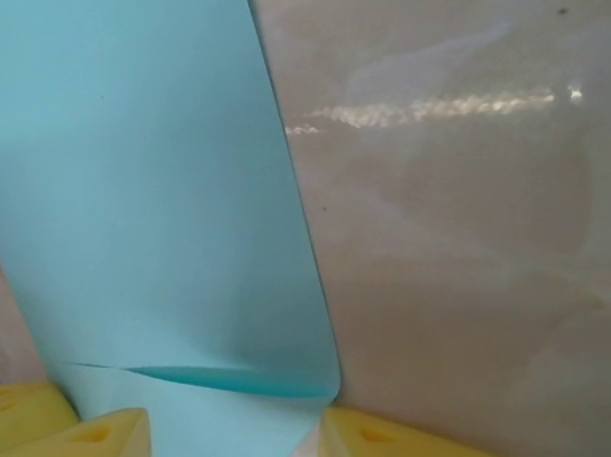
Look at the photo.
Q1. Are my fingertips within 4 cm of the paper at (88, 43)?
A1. No.

